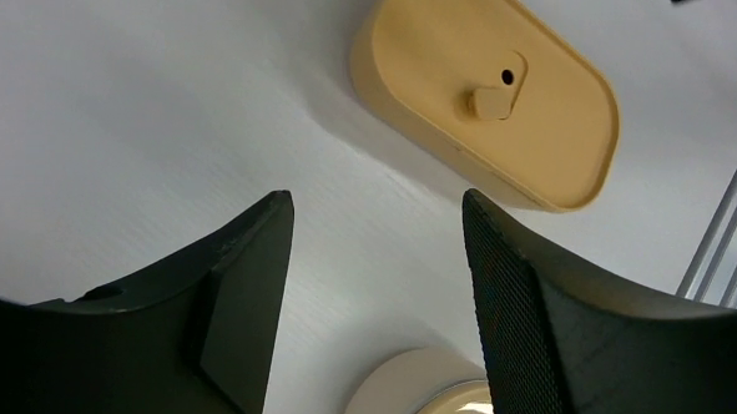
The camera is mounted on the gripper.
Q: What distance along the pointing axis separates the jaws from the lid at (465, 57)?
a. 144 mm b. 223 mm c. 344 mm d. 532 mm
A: a
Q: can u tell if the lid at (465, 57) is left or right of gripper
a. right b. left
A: a
